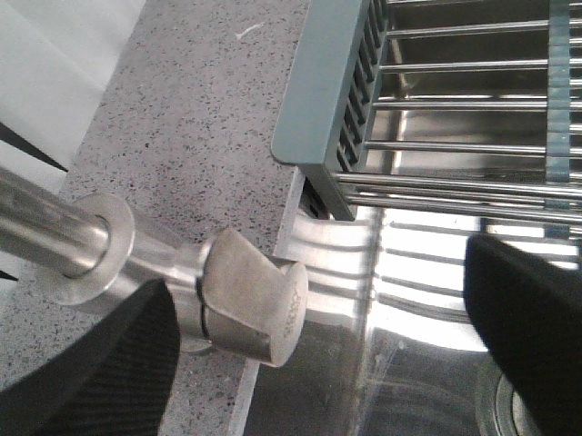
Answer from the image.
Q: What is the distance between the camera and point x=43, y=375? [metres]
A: 0.08 metres
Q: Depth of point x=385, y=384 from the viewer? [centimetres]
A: 38 centimetres
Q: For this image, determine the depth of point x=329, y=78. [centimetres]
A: 28 centimetres
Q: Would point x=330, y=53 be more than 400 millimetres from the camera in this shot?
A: no
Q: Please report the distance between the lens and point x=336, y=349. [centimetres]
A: 37 centimetres
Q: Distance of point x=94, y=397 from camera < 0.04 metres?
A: no
